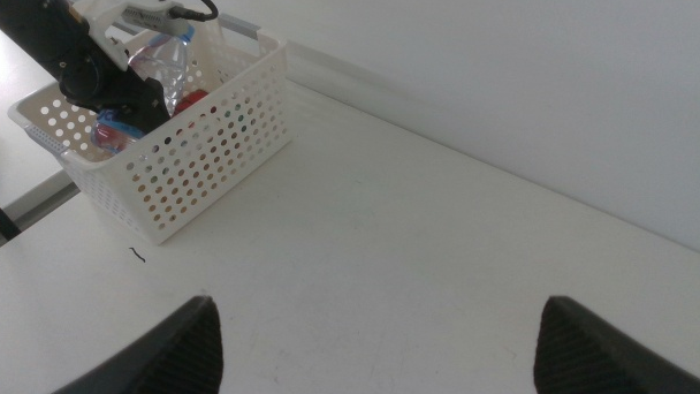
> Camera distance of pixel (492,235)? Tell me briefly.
Pixel (492,235) has a depth from the camera of 57.7cm.
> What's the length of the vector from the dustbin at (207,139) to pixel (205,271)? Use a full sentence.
The vector from the dustbin at (207,139) to pixel (205,271) has a length of 14.3cm.
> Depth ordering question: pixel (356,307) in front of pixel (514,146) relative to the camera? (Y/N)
Y
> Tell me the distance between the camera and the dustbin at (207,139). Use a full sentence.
Seen from the camera, the dustbin at (207,139) lies at a depth of 56.5cm.
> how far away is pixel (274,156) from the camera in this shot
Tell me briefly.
The distance between the lens and pixel (274,156) is 69.2cm.
